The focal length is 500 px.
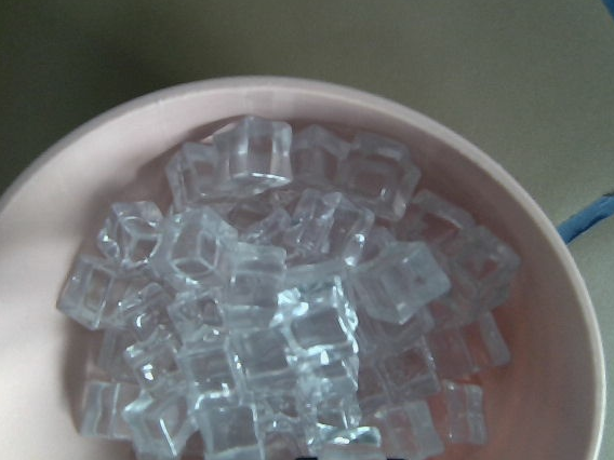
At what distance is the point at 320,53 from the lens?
8.76 inches

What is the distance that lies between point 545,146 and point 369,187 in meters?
0.104

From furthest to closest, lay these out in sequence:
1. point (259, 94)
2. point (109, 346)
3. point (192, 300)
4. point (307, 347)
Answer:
point (109, 346) → point (192, 300) → point (307, 347) → point (259, 94)

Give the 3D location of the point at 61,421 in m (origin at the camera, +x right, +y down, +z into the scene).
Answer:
(-0.098, 0.077, 0.201)

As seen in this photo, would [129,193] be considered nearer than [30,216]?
No

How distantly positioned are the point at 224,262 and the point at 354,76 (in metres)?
0.106

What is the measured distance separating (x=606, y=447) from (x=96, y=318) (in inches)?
10.11

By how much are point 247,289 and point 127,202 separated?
6.2cm

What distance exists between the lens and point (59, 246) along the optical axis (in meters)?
0.184

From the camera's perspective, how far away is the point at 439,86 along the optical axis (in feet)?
0.732

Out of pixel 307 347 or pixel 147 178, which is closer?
pixel 307 347

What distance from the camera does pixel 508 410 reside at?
191mm

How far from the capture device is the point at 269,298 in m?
0.174

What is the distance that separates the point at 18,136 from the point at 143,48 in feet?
0.245

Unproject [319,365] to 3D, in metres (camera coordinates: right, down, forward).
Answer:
(0.004, 0.045, 0.167)

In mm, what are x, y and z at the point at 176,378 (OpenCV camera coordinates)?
(-51, 58, 197)

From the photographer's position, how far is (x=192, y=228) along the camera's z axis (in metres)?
0.181

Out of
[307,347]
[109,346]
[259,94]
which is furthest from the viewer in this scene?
[109,346]

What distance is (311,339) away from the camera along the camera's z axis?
160mm

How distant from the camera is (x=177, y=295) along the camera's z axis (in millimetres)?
186

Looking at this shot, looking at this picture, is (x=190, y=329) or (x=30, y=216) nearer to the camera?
(x=30, y=216)

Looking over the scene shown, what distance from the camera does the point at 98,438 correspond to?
0.687ft

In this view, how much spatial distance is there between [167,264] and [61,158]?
0.179 ft
